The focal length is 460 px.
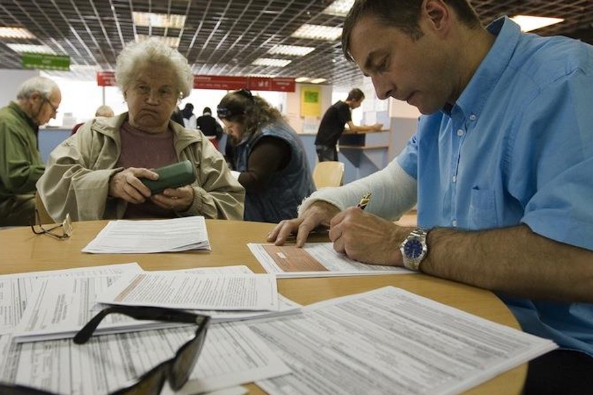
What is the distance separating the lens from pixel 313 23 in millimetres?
8406

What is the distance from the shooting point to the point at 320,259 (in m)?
0.99

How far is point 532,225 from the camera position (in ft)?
2.51

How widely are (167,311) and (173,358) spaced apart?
170mm

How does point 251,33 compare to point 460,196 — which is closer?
point 460,196

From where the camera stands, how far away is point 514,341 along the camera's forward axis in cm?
56

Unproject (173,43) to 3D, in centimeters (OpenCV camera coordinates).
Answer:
(-279, -351, 1050)

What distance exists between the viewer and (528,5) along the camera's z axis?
23.0 feet

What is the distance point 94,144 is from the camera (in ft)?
5.90

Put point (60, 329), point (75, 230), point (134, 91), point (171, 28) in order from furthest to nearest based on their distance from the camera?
point (171, 28)
point (134, 91)
point (75, 230)
point (60, 329)

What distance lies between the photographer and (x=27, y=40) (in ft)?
34.8

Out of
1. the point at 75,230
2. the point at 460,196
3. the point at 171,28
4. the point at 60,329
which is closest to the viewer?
the point at 60,329

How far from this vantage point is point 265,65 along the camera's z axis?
13.5 metres

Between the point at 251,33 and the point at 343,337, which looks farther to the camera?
the point at 251,33

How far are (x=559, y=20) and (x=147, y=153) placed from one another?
27.2 ft

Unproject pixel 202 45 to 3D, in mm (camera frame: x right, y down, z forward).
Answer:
(-2194, -3563, 10852)

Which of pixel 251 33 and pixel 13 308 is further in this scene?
pixel 251 33

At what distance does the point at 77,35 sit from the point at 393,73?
34.9ft

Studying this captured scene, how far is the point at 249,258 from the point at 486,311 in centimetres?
49

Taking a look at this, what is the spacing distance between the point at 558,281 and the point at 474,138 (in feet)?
1.25

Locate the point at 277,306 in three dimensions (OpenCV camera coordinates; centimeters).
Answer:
(-3, 15, 66)

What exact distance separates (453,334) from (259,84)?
1335 centimetres

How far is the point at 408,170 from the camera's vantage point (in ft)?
4.72
